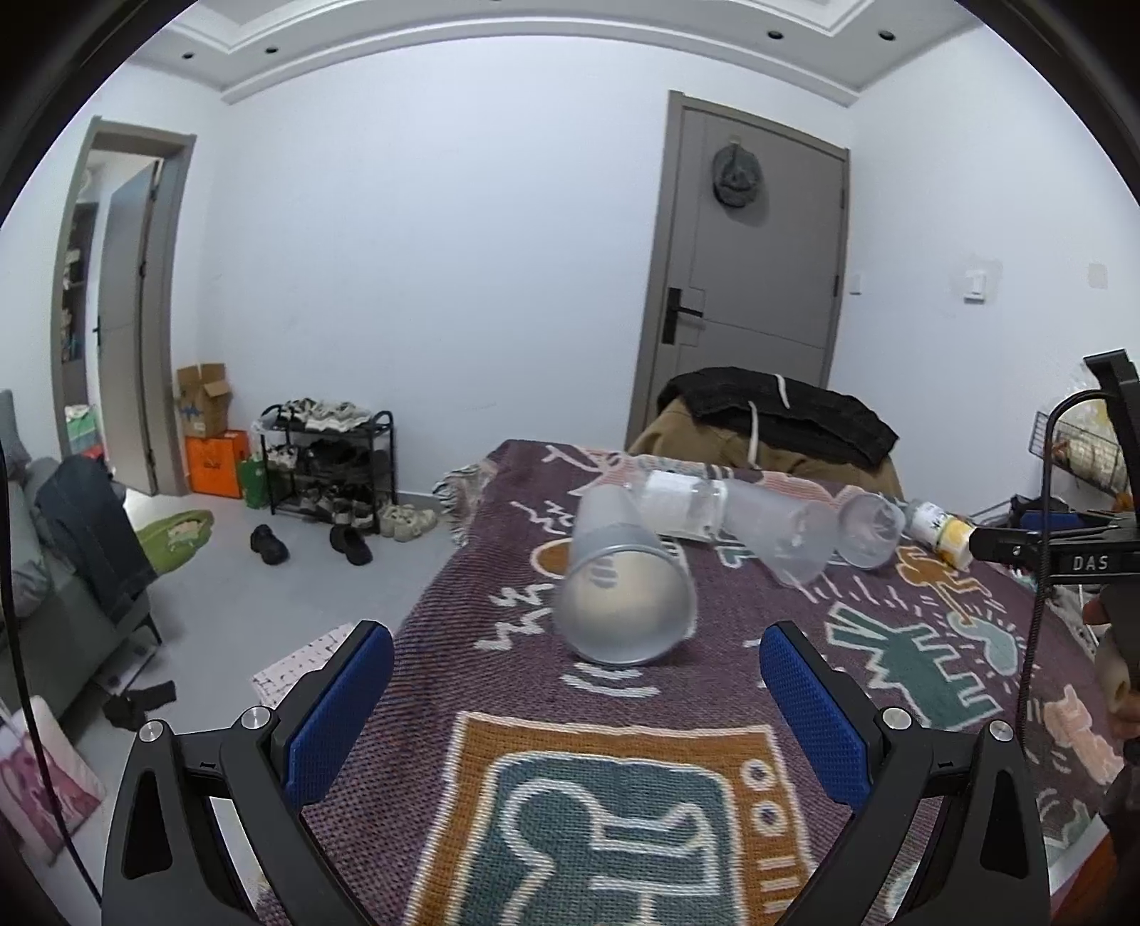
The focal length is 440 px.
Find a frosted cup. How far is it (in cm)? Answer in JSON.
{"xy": [627, 599], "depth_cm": 26.7}
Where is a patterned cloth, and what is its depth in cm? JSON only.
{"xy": [516, 779], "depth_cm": 18.3}
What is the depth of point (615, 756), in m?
0.203
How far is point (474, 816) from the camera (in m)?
0.159
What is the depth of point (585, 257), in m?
1.581
